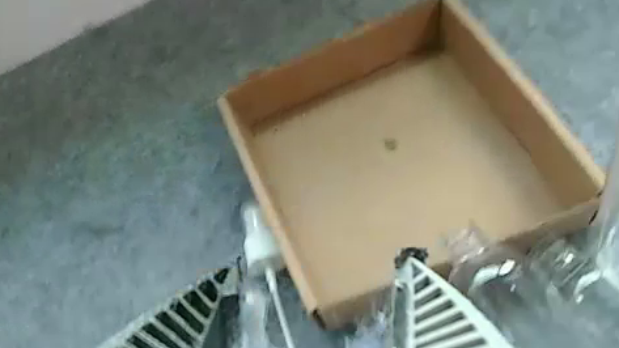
**Question:** Does the cardboard box at [403, 132] surpass 8cm in width?
(A) Yes
(B) No
**Answer:** (A) Yes

**Question:** What distance separates the cardboard box at [403, 132] from the camera?
(A) 36.0cm
(B) 76.3cm
**Answer:** (A) 36.0cm

